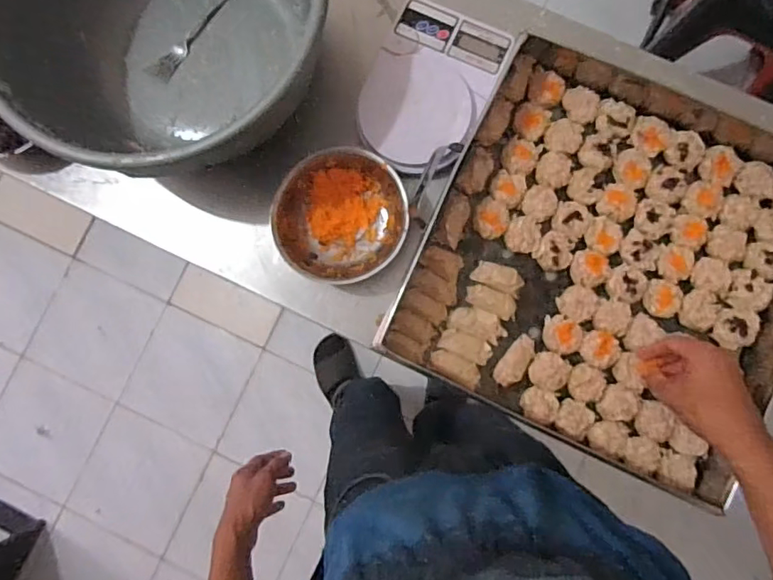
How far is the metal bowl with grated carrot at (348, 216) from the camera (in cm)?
64.5
